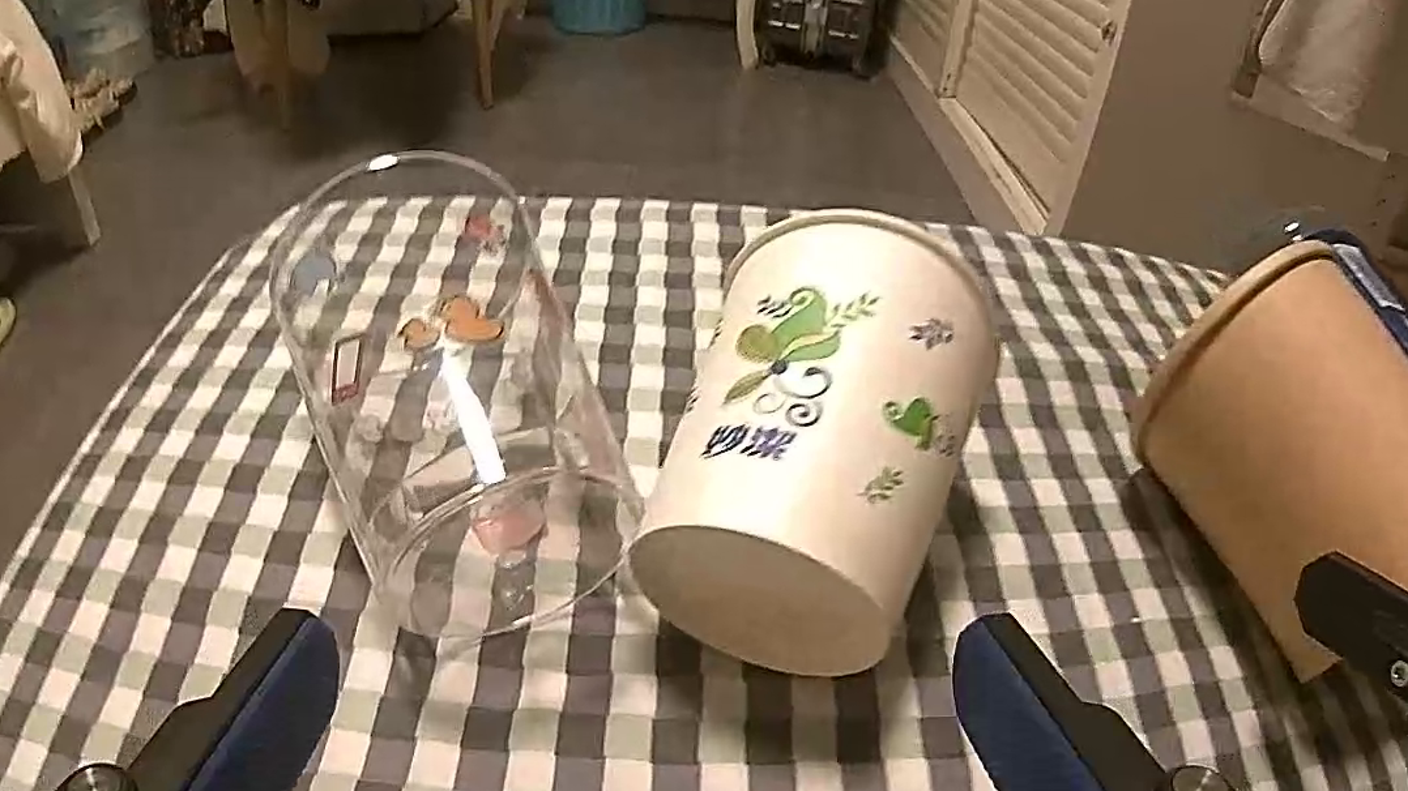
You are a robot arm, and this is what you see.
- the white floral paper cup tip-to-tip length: 10 cm
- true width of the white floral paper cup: 5 cm
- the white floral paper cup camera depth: 13 cm
